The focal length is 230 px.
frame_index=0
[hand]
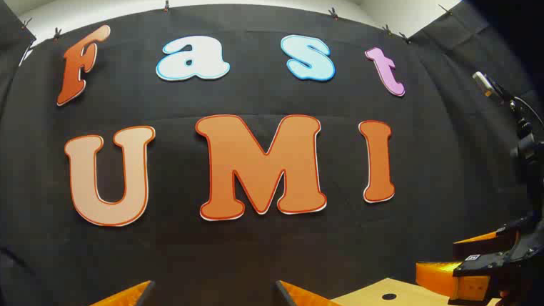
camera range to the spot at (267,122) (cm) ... 69.0
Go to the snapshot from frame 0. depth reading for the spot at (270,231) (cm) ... 62.4
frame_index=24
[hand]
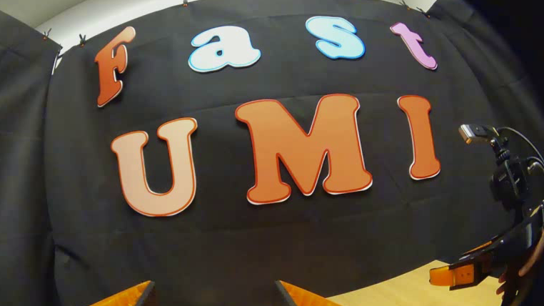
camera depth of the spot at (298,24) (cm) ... 74.6
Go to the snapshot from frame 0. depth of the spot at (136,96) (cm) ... 60.9
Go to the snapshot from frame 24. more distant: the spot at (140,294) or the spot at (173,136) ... spot at (173,136)
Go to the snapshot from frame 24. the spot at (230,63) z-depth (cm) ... 70.4
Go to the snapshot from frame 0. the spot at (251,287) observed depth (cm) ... 57.9
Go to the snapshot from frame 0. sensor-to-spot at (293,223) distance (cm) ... 64.8
